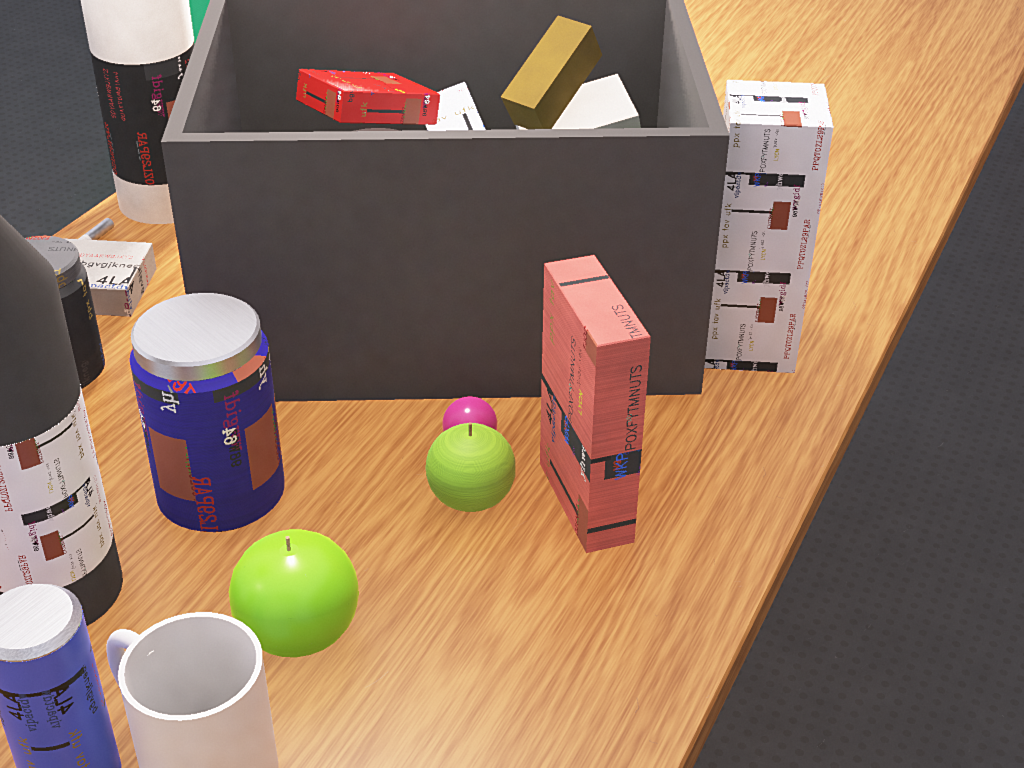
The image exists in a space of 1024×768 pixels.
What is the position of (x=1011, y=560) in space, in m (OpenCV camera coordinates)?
(0.673, 0.238, 1.908)

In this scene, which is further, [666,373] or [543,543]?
[666,373]

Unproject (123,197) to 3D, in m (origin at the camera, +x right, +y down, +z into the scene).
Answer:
(-0.351, -0.169, 1.281)

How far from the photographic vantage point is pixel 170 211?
50.29 inches

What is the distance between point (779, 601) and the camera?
184.5cm

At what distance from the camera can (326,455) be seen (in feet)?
3.365

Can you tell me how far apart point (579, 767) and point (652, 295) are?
36.5 cm

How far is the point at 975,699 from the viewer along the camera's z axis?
1716 mm

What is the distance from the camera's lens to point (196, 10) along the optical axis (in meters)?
2.827

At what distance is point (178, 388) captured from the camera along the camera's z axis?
88.2cm

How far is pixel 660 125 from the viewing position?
1200 mm

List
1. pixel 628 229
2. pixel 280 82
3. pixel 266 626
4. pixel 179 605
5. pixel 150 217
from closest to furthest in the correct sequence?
pixel 266 626 → pixel 179 605 → pixel 628 229 → pixel 280 82 → pixel 150 217

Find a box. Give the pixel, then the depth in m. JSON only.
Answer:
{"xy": [592, 401], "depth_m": 0.870}

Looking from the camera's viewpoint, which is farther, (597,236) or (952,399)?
(952,399)

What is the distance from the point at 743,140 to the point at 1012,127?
2.152 meters

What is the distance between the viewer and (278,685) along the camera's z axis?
85.4 cm

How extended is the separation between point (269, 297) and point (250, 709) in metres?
0.364

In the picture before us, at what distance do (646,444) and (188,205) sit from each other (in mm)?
367
